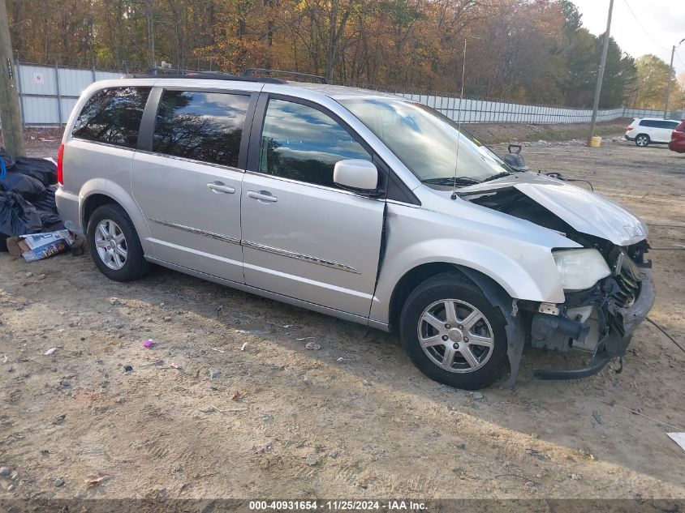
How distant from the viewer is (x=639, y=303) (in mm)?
3832

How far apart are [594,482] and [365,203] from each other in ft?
7.13

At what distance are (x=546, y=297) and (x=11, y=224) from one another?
19.4ft

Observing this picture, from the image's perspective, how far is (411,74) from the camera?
40.4 m

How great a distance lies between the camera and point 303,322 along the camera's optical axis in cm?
479

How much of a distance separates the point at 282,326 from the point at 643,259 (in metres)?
3.00

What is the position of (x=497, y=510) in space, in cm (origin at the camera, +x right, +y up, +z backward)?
(75, -123, -270)

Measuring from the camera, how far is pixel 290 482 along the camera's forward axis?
2.84m

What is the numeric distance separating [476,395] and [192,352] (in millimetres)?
2078

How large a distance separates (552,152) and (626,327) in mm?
25761

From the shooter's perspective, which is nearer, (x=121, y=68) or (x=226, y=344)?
(x=226, y=344)

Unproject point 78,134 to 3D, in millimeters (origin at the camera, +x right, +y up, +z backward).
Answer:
(-2676, 1233, -5662)

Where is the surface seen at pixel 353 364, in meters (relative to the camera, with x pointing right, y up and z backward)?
(0.08, -0.80, -4.12)

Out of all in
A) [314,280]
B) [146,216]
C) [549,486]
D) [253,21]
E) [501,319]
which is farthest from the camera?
[253,21]

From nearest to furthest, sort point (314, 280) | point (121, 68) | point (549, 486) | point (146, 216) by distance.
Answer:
point (549, 486), point (314, 280), point (146, 216), point (121, 68)

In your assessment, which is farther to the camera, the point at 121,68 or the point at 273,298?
the point at 121,68

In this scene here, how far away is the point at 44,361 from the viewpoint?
3.97m

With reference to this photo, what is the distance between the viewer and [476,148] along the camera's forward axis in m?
4.92

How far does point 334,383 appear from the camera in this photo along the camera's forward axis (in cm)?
383

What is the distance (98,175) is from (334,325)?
8.96 ft

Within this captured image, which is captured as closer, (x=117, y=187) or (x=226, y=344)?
(x=226, y=344)

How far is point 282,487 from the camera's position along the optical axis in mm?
2802

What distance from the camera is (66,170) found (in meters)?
5.70
